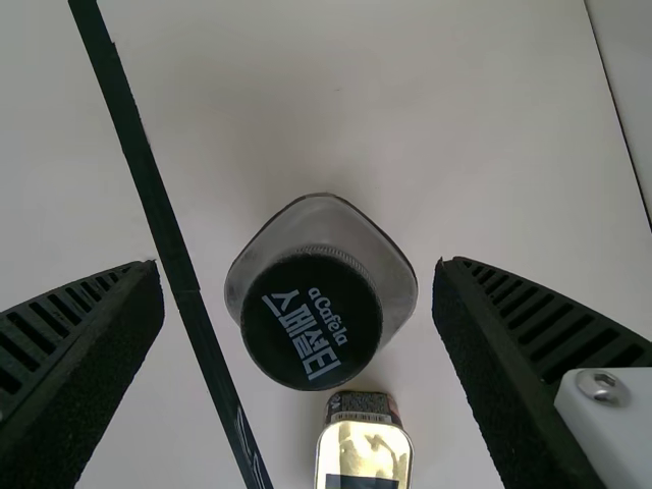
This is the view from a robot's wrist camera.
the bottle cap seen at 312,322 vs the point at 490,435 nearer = The point at 490,435
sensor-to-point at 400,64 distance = 0.263 meters
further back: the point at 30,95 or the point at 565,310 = The point at 30,95
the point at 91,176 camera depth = 0.275 meters
